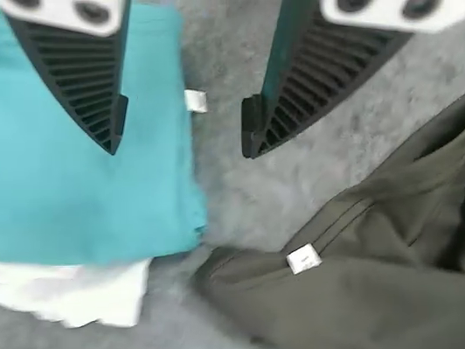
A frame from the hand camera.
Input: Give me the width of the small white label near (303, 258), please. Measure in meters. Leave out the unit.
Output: 0.018
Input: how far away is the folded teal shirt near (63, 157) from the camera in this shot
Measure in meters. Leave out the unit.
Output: 0.240
